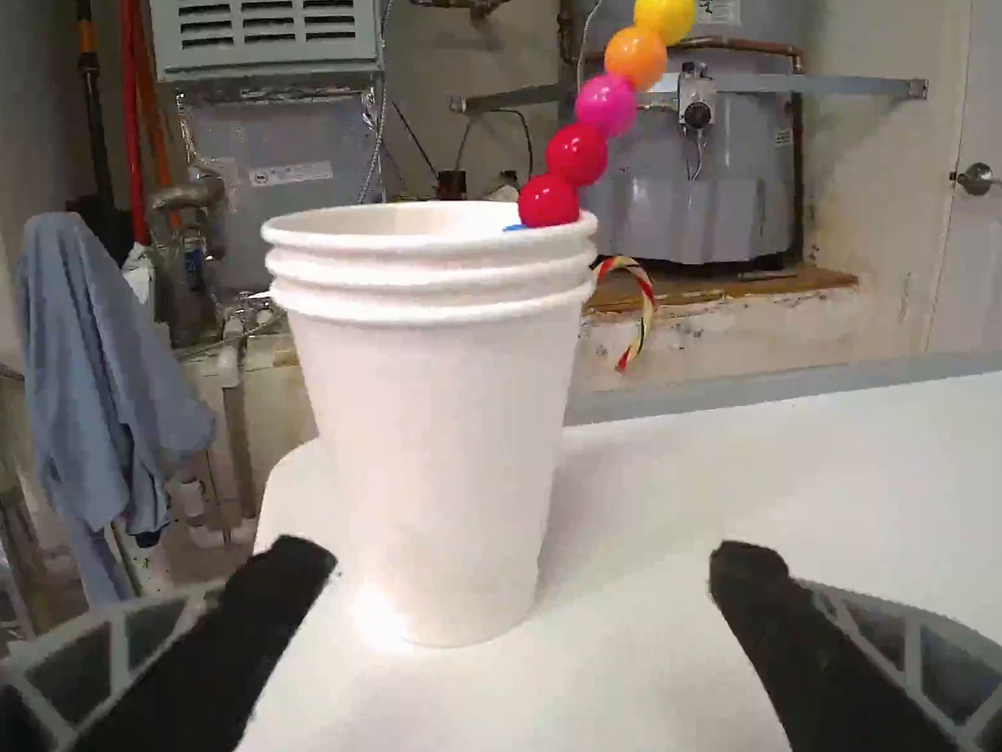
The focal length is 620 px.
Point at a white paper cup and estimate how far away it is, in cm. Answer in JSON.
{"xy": [434, 323], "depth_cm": 13.4}
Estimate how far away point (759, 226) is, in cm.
143.7
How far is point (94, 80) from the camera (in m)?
1.159
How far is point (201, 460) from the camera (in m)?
1.096
